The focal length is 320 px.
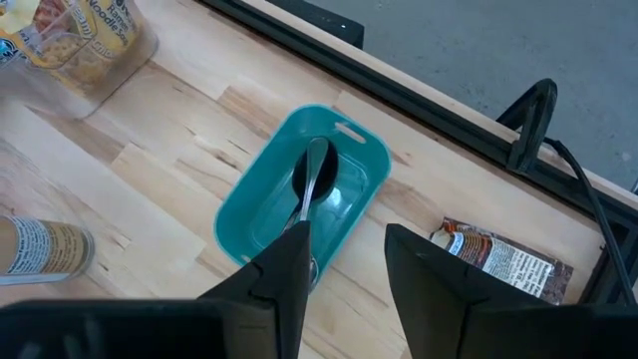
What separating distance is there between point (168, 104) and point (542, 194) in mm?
413

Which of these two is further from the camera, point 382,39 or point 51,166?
point 382,39

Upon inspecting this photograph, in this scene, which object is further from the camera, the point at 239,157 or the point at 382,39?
the point at 382,39

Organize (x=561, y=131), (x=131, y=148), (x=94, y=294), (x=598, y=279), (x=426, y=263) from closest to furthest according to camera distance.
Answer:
(x=426, y=263)
(x=598, y=279)
(x=94, y=294)
(x=131, y=148)
(x=561, y=131)

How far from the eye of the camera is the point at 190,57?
1.272 feet

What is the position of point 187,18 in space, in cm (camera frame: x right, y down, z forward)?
(-16.4, -20.4, 40.1)

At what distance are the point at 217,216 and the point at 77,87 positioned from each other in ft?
0.774

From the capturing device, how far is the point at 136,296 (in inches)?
12.75

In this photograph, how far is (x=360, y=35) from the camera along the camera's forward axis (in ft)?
2.635

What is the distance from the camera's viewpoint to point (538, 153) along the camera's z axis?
0.320 m

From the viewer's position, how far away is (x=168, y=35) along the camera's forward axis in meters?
0.397

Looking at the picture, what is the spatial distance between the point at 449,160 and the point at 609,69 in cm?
139.7

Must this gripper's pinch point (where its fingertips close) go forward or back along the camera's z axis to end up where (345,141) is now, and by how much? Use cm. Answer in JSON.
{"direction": "forward", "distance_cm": 21.0}

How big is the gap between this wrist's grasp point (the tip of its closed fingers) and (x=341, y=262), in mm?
216

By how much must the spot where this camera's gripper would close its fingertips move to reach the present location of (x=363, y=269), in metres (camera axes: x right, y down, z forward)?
(0.032, 0.067, 0.204)

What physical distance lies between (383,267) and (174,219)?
220 mm

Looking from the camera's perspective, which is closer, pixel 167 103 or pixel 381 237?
pixel 381 237

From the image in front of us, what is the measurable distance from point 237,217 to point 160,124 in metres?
0.161

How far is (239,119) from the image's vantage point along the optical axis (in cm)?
36.3

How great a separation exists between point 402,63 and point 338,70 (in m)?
1.064

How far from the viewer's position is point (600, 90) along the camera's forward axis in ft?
3.998

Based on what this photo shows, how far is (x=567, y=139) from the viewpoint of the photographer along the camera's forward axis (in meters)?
1.180

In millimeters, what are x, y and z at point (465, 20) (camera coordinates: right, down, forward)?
(606, -670, 1335)

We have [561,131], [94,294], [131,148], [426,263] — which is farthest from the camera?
[561,131]

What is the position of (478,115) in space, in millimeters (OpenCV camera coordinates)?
(167, -70, 340)

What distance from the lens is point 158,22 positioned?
40.3 cm

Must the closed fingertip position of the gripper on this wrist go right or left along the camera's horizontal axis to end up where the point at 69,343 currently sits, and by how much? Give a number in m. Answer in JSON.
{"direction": "left", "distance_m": 0.038}
